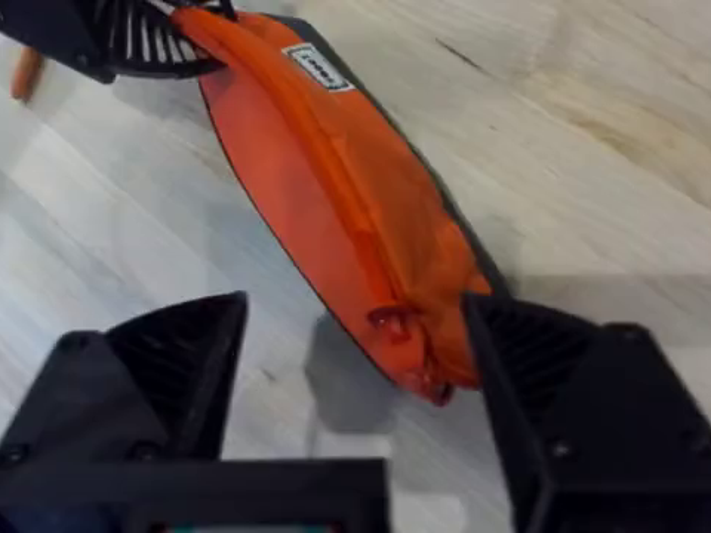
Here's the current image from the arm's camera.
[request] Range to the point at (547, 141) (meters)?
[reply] 0.284
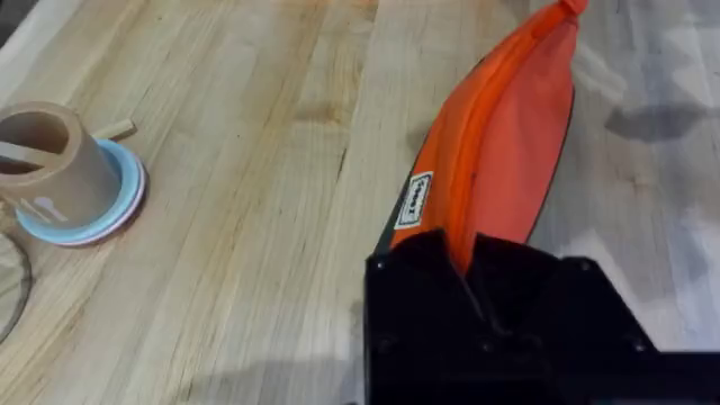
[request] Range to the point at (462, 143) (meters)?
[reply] 0.201
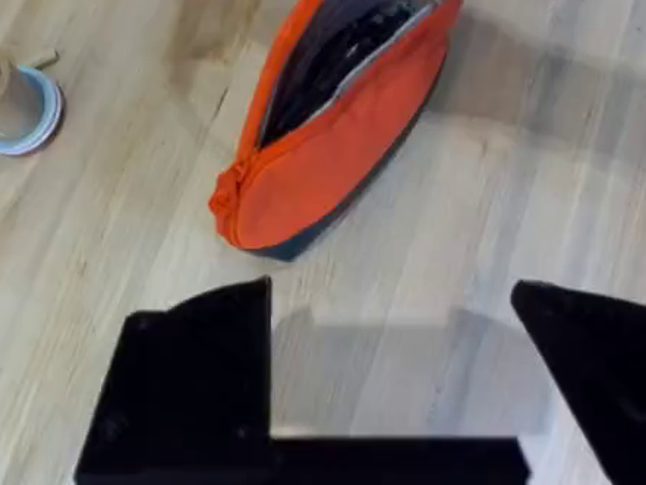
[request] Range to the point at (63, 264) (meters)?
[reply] 0.415
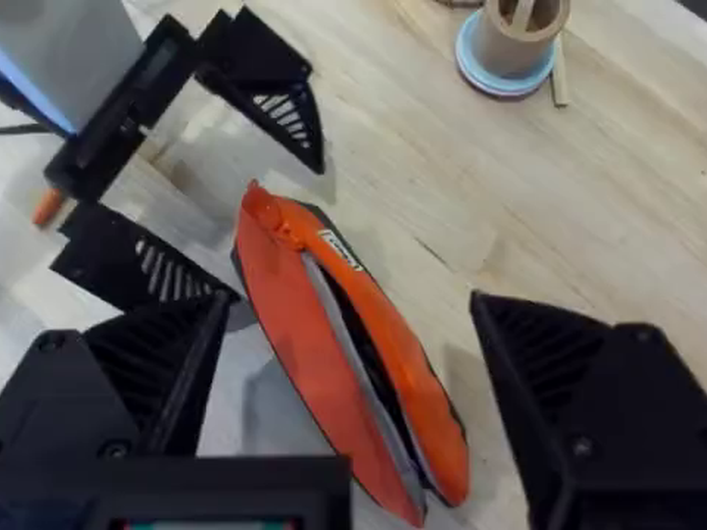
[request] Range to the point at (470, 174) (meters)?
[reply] 0.424
